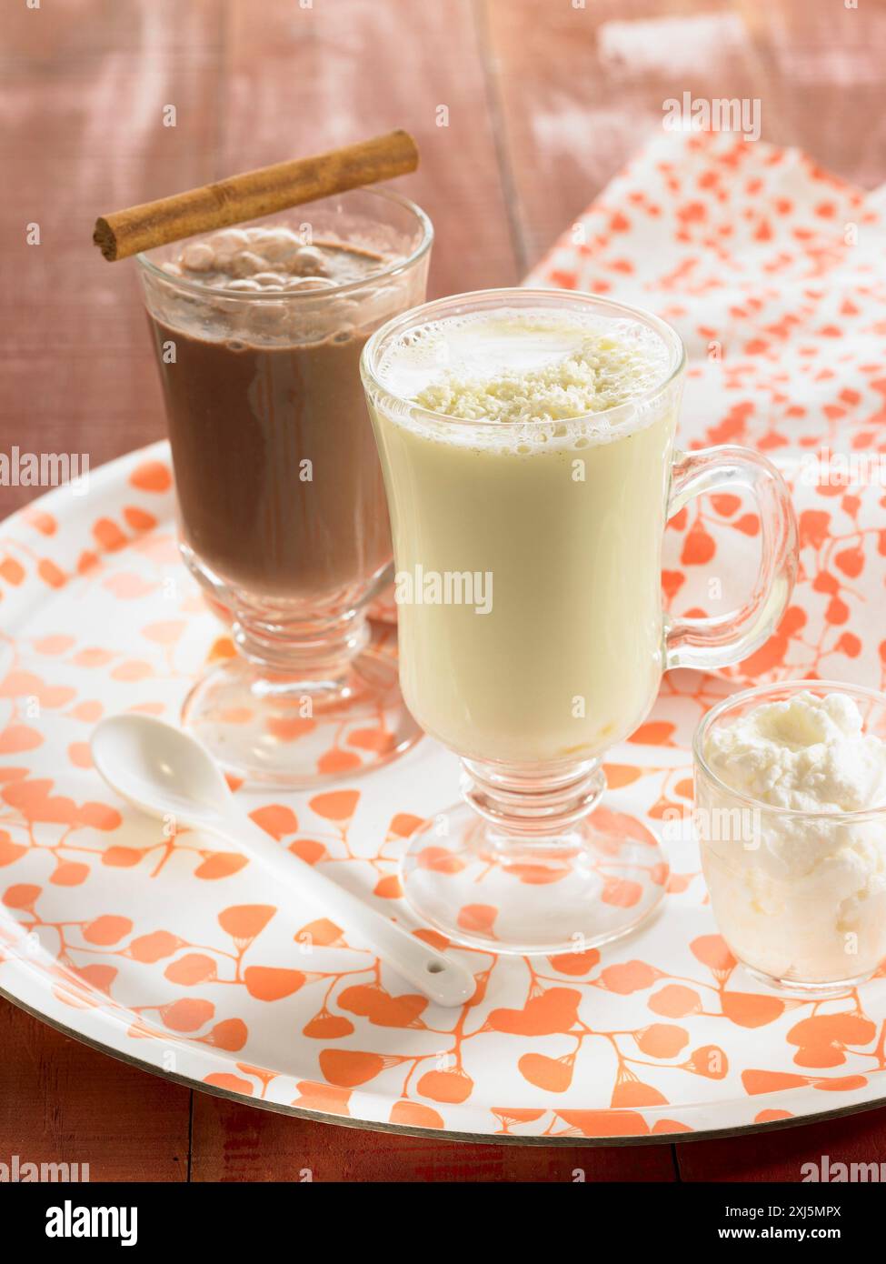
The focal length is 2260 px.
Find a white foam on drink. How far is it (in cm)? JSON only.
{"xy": [524, 372], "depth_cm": 51.5}
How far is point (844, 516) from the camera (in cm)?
61.4
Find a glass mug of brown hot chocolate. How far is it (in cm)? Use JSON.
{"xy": [290, 476], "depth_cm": 59.1}
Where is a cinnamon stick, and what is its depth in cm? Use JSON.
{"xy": [254, 195], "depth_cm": 57.9}
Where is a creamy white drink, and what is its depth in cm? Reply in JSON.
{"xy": [527, 526], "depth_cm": 51.1}
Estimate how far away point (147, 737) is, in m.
0.60
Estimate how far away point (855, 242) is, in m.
0.75
